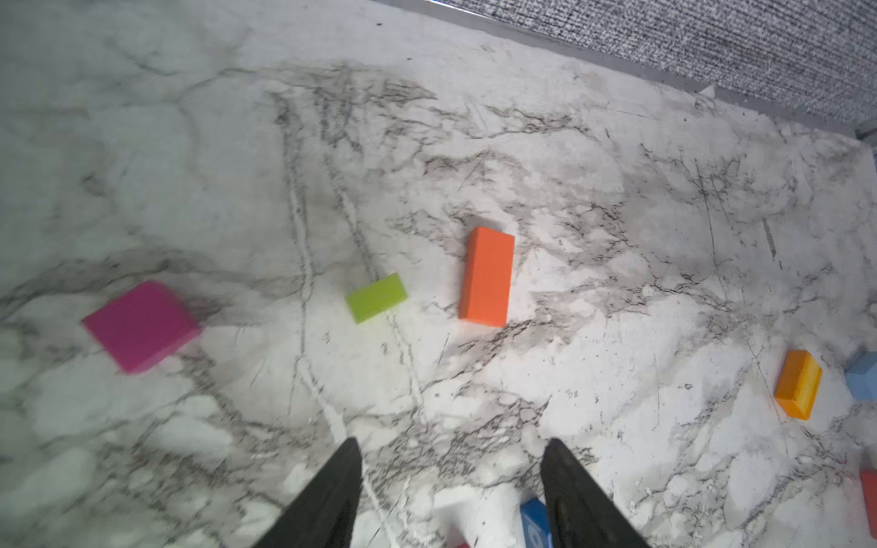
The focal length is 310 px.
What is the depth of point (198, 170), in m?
0.172
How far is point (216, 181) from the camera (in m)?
0.174
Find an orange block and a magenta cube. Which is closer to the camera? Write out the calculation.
Orange block: at (491, 246), depth ≈ 20.9 cm
Magenta cube: at (144, 324), depth ≈ 14.3 cm
Comparison: 14.3 < 20.9
Answer: magenta cube
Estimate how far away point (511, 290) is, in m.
0.225
